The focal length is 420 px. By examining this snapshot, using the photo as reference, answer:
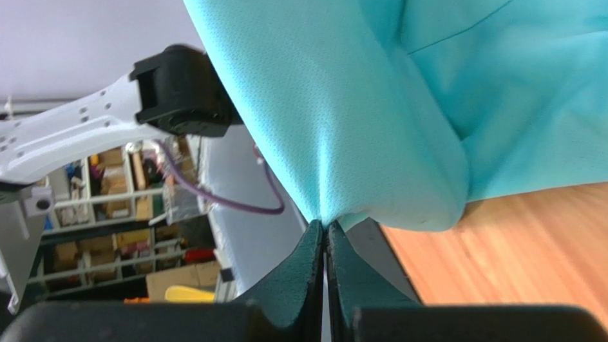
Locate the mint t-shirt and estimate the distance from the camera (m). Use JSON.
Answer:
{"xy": [503, 61], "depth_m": 0.202}

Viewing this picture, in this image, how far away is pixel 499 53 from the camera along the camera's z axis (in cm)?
20.4

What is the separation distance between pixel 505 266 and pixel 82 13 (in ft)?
2.156

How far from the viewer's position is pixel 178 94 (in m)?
0.419

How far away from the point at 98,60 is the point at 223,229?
1.291 feet

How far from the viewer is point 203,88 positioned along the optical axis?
16.86 inches

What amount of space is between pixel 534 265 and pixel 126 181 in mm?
4074

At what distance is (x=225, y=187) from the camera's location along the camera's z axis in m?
0.862

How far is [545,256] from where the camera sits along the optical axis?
0.204 m

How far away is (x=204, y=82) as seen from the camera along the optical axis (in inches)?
16.99

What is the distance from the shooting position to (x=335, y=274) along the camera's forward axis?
0.093 meters

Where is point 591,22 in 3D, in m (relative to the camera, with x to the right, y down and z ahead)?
(0.121, -0.062, 0.166)

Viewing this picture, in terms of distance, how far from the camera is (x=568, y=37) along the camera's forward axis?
0.567 ft

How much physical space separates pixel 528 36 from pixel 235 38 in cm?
13.7

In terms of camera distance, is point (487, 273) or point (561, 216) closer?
point (561, 216)

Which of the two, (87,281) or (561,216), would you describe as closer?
(561,216)

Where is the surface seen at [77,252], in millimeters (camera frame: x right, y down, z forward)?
(-2324, 845, 4397)

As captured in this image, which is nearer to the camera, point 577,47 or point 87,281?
point 577,47
